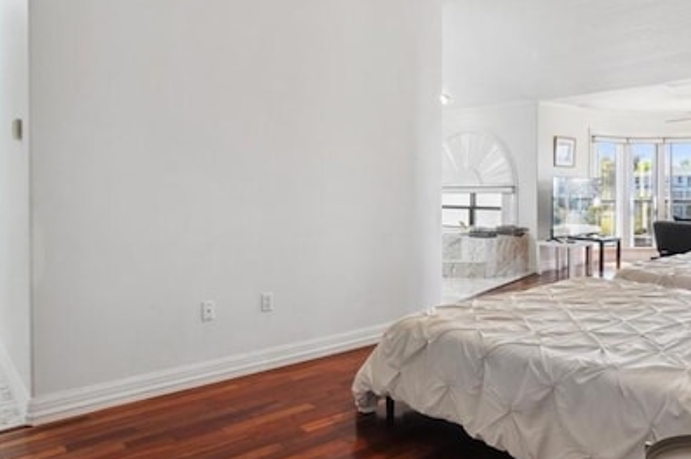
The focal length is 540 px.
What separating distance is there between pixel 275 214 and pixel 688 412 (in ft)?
8.38

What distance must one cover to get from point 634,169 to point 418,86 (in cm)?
755

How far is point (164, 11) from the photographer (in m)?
3.06

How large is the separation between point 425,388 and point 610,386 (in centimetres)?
87

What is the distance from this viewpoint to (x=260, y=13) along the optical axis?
3.41m

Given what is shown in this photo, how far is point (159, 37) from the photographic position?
3.06 metres

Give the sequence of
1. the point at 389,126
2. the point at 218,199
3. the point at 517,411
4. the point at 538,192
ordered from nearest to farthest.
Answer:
the point at 517,411, the point at 218,199, the point at 389,126, the point at 538,192

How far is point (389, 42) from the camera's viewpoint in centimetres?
413

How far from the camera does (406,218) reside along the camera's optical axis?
14.1 feet

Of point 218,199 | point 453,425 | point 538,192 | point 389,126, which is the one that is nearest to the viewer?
point 453,425

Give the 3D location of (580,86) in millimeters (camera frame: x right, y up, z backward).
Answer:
(3266, 1993, -7184)

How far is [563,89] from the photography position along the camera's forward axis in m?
7.37

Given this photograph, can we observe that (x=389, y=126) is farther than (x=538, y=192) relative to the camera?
No

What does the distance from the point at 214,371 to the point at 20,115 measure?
5.76ft

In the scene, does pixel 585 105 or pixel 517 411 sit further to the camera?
pixel 585 105

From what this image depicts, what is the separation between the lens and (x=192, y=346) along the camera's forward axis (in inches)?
129

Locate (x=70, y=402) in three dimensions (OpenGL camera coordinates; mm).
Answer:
(-1351, -858, -2883)

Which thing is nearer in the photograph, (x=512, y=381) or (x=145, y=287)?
(x=512, y=381)

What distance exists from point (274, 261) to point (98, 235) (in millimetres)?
1030

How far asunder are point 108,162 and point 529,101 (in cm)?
654

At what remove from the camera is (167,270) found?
3.15 metres

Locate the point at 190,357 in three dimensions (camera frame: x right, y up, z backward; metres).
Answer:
(-0.88, -0.73, -3.26)

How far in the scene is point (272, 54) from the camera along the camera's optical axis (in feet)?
11.4
